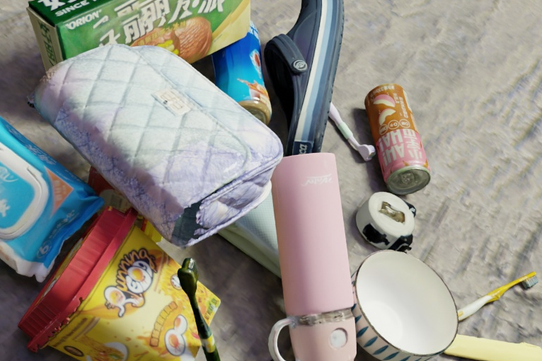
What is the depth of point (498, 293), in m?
0.761
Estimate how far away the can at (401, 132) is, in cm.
83.9
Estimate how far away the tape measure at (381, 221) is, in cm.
76.0
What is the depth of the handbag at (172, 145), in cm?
55.0
